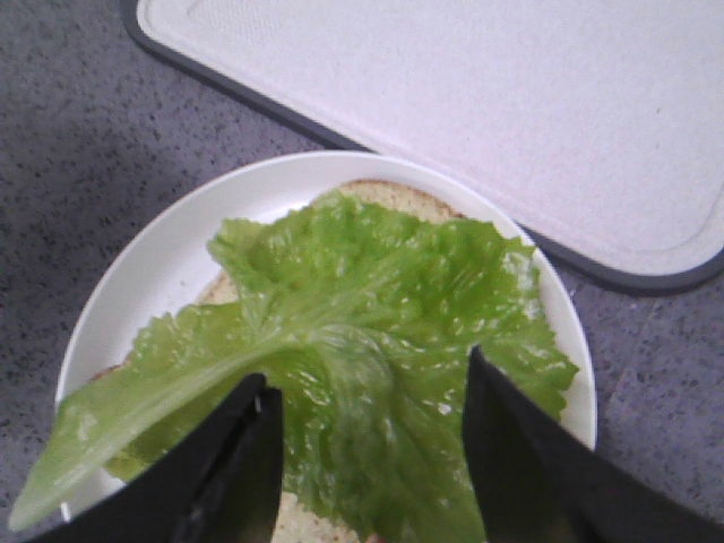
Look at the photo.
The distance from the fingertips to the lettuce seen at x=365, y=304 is 0.070 metres.
